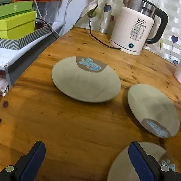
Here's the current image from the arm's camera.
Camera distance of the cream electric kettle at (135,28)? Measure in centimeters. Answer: 40.6
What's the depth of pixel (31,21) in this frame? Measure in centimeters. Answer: 37.5
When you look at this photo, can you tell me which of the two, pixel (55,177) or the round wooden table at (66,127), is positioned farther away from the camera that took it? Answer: round wooden table at (66,127)
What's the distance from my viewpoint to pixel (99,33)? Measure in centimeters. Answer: 58.3
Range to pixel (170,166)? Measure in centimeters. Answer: 16.2
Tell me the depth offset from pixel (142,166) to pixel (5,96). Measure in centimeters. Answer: 12.8
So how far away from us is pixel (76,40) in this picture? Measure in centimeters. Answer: 44.7
